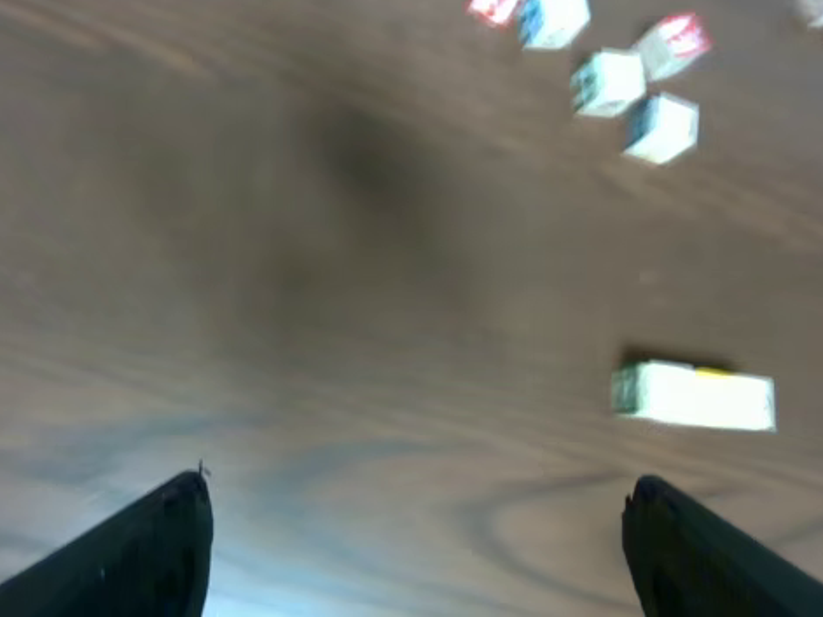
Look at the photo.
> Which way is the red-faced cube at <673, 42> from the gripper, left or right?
Should be right.
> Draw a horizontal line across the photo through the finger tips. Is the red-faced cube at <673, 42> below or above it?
The red-faced cube at <673, 42> appears above the finger tips in the photo.
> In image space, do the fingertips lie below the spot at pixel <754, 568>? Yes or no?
No.
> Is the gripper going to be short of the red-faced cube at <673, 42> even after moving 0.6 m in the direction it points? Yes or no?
No.
